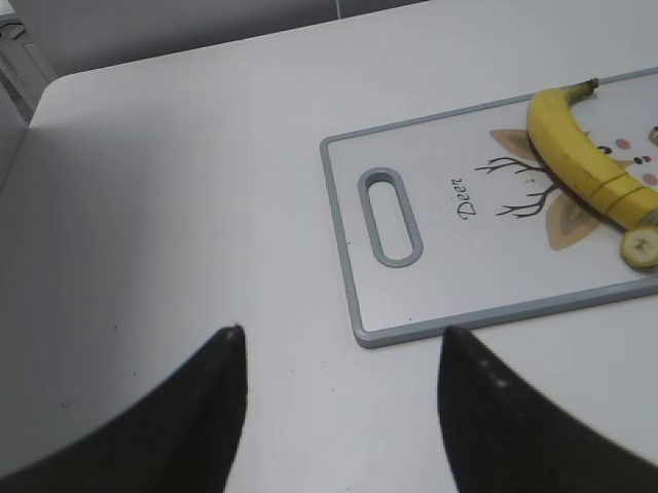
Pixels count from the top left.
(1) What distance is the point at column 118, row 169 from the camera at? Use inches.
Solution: Estimated at 19.9 in.
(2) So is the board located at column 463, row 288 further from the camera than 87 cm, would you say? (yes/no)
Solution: No.
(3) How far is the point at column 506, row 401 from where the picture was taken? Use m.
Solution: That's 0.084 m.
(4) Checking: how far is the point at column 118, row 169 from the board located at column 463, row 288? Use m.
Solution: They're about 0.353 m apart.
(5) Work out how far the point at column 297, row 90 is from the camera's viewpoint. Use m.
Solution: I'd estimate 0.543 m.
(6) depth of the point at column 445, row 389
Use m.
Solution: Its depth is about 0.112 m.
